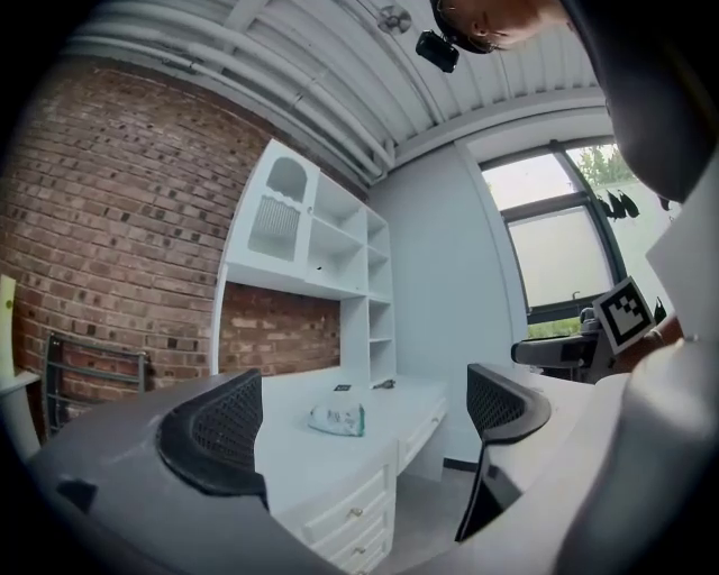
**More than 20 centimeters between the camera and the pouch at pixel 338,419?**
Yes

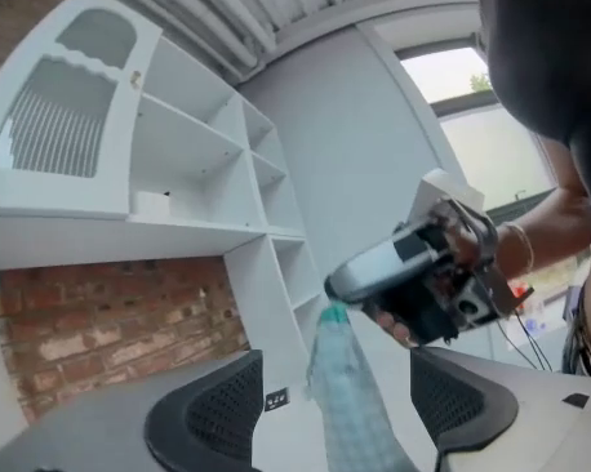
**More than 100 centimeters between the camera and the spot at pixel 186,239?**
No

